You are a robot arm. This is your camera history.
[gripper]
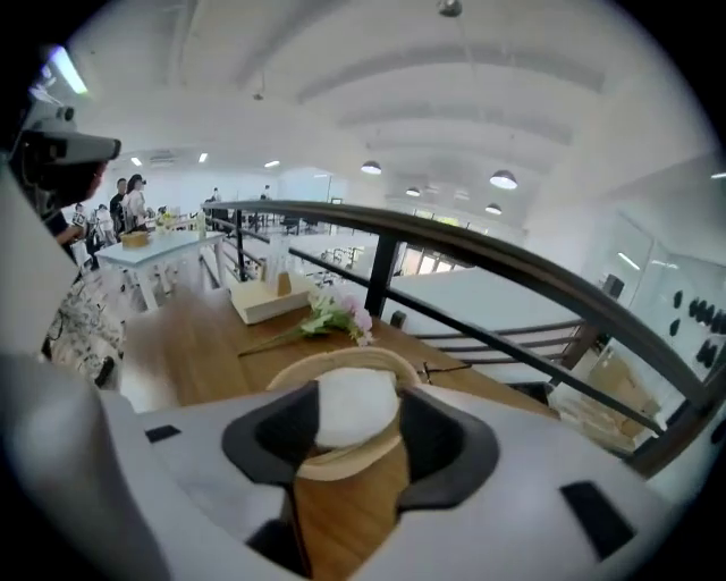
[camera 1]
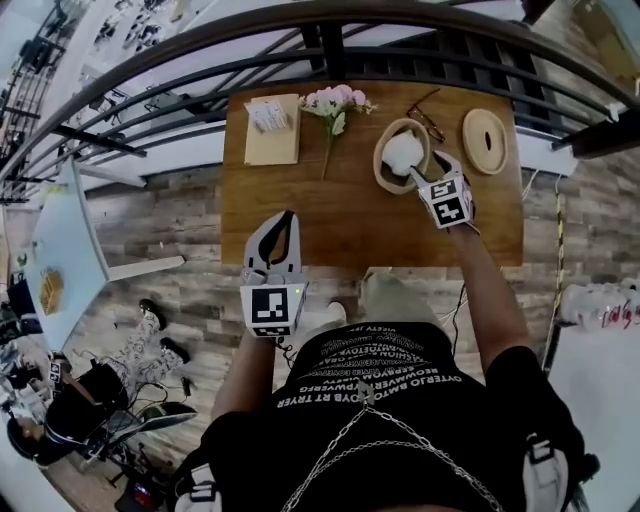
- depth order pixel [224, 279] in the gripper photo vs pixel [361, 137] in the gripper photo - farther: pixel [361, 137] in the gripper photo
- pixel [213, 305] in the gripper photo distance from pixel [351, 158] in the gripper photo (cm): 614
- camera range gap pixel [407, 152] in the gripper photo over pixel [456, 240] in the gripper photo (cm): 401
